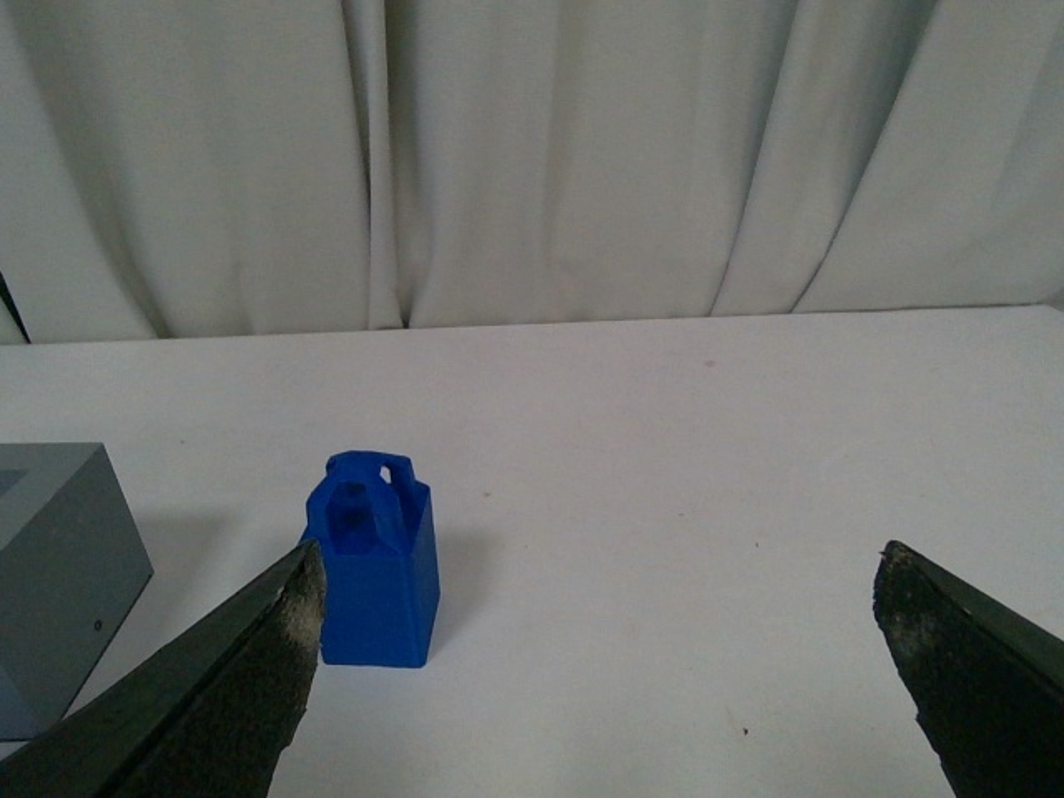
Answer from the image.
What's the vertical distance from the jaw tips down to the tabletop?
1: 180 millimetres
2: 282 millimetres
1

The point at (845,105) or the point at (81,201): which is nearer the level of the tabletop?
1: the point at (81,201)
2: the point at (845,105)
1

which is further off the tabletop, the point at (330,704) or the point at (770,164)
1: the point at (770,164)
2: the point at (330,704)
1

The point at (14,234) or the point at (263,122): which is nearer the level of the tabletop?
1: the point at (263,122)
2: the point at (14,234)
2

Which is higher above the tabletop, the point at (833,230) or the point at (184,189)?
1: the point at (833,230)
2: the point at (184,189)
2

